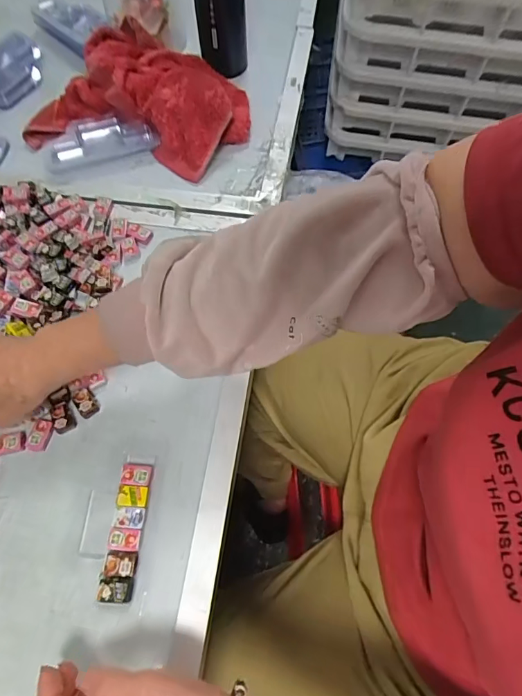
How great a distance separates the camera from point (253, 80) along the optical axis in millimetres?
904

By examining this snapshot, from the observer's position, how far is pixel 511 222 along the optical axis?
19.1cm

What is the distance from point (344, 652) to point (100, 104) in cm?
65.6

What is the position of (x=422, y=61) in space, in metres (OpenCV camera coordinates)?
(0.239, -0.423, 0.641)

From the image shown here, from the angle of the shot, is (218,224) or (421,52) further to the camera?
(421,52)

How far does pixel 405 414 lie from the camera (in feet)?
1.415

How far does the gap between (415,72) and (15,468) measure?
0.745m

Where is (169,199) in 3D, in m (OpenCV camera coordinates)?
(-0.106, -0.174, 0.507)

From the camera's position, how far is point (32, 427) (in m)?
0.403

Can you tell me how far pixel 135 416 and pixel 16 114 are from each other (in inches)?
17.60

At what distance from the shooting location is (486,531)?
0.234 meters

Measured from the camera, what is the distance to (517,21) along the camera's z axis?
0.579 m

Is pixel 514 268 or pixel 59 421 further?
pixel 59 421

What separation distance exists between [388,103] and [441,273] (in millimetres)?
615

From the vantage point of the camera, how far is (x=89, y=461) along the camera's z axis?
1.300ft

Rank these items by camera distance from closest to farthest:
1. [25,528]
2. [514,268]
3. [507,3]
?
[514,268] → [25,528] → [507,3]

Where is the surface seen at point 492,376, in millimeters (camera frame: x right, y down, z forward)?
(119, 14, 223)

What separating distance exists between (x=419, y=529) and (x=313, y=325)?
19.9 centimetres

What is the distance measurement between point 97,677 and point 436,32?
807mm

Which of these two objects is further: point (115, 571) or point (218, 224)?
point (218, 224)

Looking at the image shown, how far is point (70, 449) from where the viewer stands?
1.314ft

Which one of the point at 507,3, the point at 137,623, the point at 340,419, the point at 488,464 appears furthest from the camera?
the point at 507,3

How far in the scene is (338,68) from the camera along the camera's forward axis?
669mm
